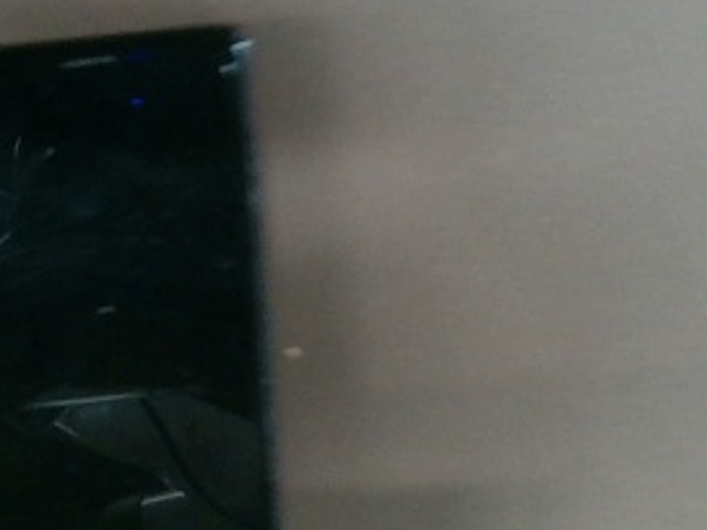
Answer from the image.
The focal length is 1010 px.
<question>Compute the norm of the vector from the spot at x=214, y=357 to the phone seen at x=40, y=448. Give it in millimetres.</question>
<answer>29mm</answer>
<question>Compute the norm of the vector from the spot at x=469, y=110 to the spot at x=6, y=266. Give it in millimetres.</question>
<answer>75mm</answer>
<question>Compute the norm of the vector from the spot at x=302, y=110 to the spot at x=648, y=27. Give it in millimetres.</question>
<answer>55mm</answer>
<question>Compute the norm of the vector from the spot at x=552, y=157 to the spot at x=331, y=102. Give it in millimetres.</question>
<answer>37mm</answer>
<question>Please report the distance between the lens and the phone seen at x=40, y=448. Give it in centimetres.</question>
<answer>14.3cm</answer>
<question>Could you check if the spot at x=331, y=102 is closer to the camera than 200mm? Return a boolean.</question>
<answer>true</answer>
